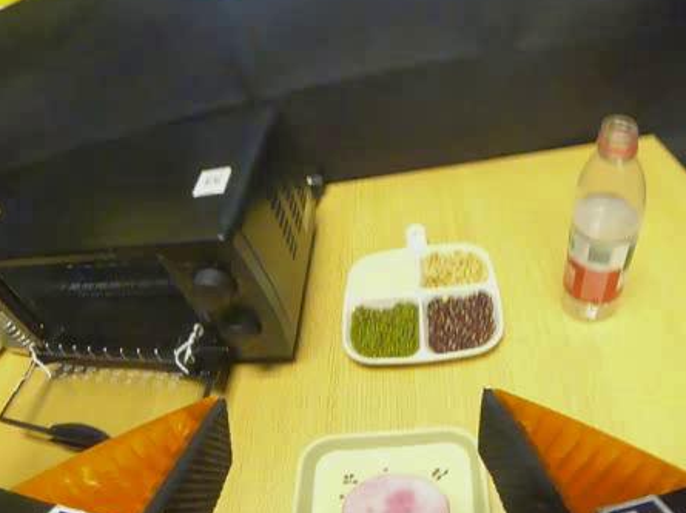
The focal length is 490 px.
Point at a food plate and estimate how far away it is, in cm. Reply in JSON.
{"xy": [384, 276], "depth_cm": 51.8}
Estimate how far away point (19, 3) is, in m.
0.53
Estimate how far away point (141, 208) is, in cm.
41.2
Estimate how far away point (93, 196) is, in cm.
45.6
